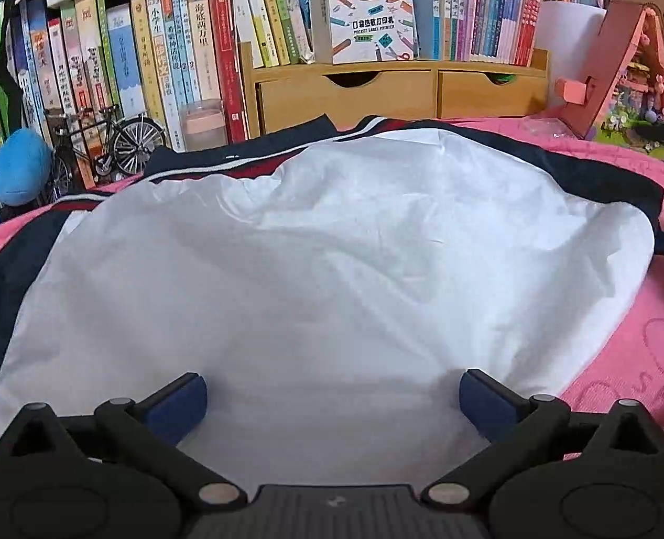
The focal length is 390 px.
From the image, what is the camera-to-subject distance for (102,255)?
0.601 feet

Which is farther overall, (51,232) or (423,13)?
(423,13)

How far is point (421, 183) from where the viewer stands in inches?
9.34

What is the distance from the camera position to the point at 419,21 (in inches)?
17.73

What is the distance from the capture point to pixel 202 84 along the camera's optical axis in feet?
1.257

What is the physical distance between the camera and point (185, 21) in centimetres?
34.0

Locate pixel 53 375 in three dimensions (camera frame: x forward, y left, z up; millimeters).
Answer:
(135, 121, -44)

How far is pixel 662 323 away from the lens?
0.557 ft

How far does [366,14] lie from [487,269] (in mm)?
353

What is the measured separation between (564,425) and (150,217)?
0.707 ft

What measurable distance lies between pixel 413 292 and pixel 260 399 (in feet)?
0.264

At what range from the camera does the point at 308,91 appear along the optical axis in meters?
0.401

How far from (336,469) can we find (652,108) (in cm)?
60.5

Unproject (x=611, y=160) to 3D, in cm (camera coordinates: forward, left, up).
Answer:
(38.4, -34.4, 13.9)

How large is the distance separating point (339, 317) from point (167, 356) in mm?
72

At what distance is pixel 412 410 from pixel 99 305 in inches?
5.70

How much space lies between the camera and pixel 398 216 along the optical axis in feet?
0.703

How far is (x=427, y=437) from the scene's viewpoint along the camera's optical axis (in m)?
0.129

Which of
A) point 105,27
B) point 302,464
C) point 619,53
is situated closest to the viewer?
point 302,464

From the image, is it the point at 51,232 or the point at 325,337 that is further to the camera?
the point at 51,232

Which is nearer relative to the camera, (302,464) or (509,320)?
(302,464)

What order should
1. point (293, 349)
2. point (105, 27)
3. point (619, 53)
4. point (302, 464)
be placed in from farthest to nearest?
point (619, 53) > point (105, 27) > point (293, 349) > point (302, 464)

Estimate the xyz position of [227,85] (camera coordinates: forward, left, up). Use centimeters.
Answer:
(37.3, 11.0, 19.5)
